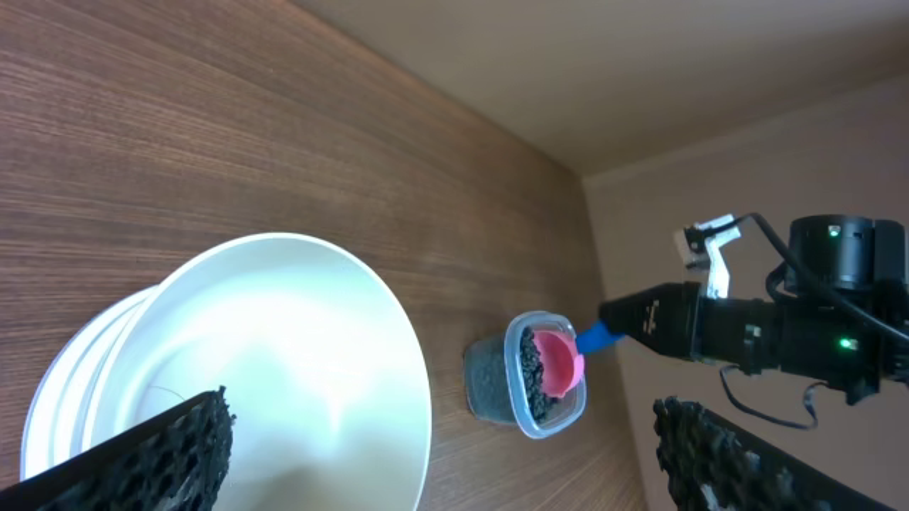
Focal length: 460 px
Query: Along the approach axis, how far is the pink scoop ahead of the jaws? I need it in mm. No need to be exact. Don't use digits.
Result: Three hundred thirty-three millimetres
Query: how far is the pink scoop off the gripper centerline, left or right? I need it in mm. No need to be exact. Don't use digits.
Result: Right one hundred seventeen millimetres
